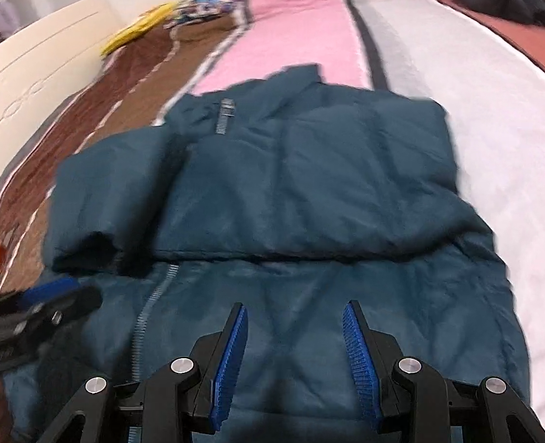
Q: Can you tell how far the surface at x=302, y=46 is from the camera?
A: 536 mm.
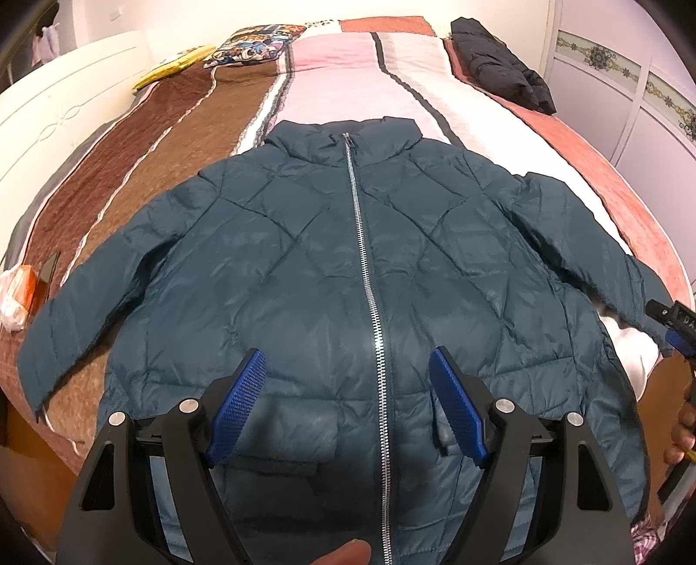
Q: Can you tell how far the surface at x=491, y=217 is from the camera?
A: 287 mm.
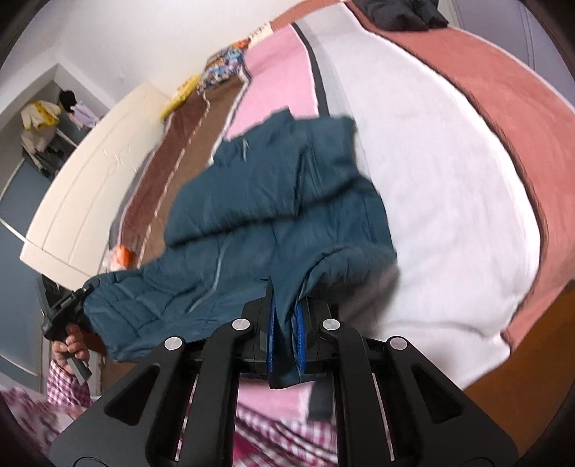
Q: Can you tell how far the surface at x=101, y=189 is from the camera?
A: 957 mm.
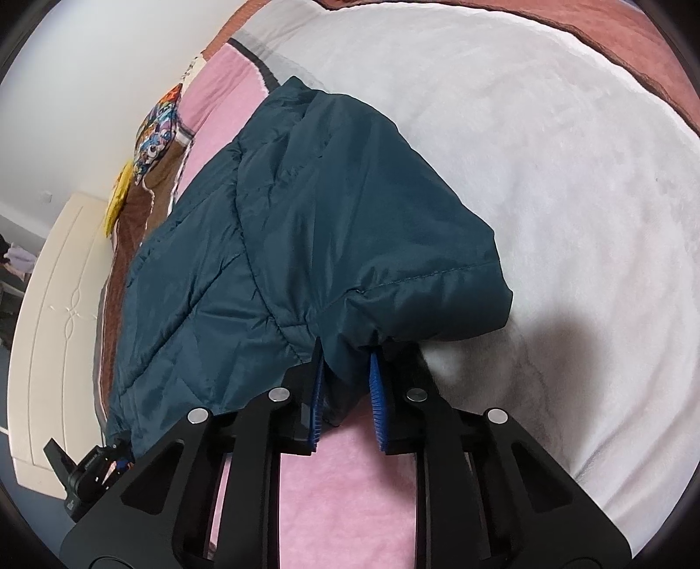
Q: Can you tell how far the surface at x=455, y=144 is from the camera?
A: 157 mm.
